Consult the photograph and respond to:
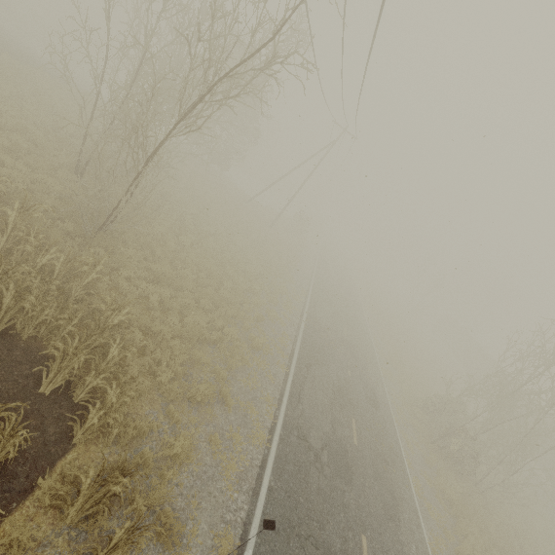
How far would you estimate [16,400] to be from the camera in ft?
20.9

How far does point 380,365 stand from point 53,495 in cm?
2206

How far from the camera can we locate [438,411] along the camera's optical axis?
69.1 ft

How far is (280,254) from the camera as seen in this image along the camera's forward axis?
1085 inches

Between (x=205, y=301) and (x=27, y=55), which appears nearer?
(x=205, y=301)

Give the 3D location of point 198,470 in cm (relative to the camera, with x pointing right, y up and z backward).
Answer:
(-193, -468, -778)

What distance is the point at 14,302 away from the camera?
6.60 m

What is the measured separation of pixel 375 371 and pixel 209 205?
1677 cm

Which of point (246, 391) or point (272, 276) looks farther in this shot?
point (272, 276)

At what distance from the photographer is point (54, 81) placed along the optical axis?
19598mm

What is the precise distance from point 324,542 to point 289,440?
273 centimetres

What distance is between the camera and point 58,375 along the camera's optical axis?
6.66 metres

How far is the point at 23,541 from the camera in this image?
4.84 meters

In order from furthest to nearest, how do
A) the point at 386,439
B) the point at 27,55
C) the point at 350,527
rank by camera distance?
1. the point at 27,55
2. the point at 386,439
3. the point at 350,527

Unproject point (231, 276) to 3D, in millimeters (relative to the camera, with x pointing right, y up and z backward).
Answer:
(-2541, 113, -17174)

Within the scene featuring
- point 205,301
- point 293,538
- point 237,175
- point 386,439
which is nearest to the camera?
point 293,538

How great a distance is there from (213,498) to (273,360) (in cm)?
662

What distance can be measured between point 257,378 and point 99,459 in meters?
6.27

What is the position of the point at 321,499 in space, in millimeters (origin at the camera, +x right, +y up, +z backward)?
(1327, -6592, -9567)

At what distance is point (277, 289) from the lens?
1965 cm

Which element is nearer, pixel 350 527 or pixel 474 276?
pixel 350 527
